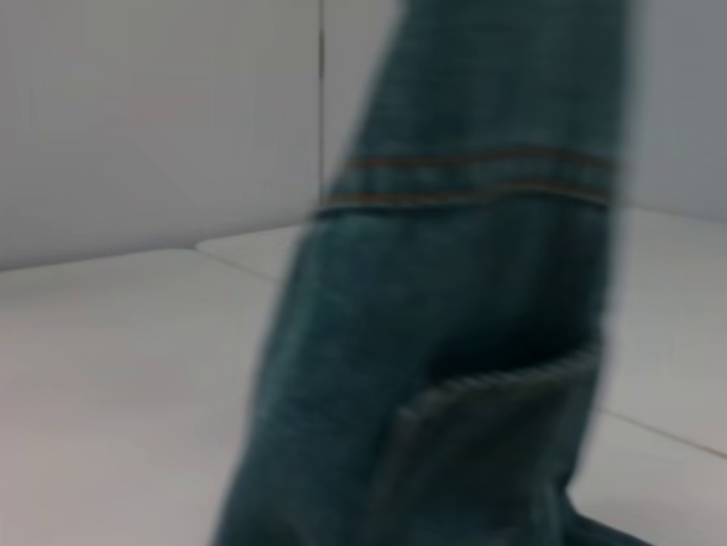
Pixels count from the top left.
Question: If I'm looking through this camera, how far away is the spot at x=67, y=48, in mm?
Answer: I'd say 647 mm.

Question: How far is the spot at x=19, y=344 from the spot at x=61, y=328, in mm?
Answer: The distance is about 35 mm.

Question: How far away does the spot at x=712, y=291 sit from the point where this was shot, in mm?
Answer: 668 mm or so.

